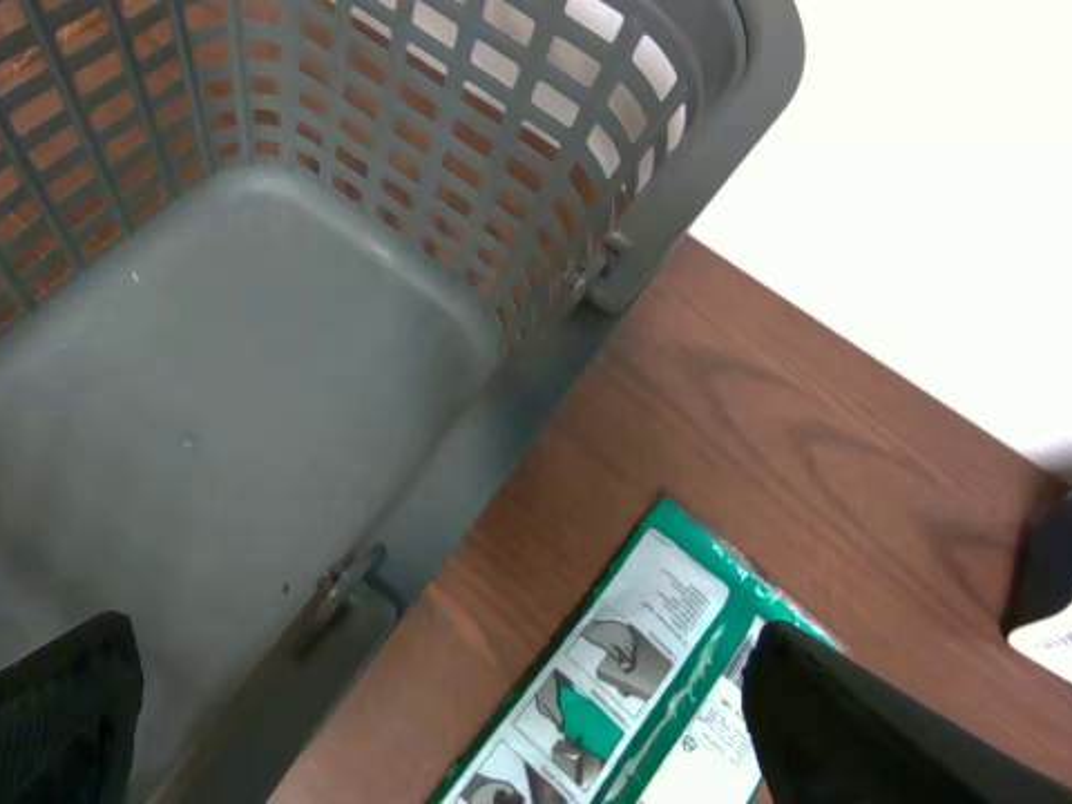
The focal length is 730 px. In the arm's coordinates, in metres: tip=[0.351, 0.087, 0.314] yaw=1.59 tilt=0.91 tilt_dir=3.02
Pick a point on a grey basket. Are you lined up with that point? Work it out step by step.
Grey basket: at (177, 135)
Spot straight below the gripper: (332, 725)
Error right in the image ≈ -0.121 m
Error up in the image ≈ 0.318 m
Image right, in the arm's axes = (cos(yaw), sin(yaw)) = (cos(1.59), sin(1.59)) = (-0.019, 1.000)
Image up, in the arm's axes = (-sin(yaw), cos(yaw)) = (-1.000, -0.019)
Move = error right * image right + error up * image up = -0.121 * (-0.019, 1.000) + 0.318 * (-1.000, -0.019) = (-0.316, -0.127) m
Target = tip + move = (0.351, 0.087) + (-0.316, -0.127) = (0.035, -0.040) m
Distance to move = sqrt((-0.316)^2 + (-0.127)^2) = 0.341 m
Lined up (within 0.02 m)? 0.341 >= 0.02, so no
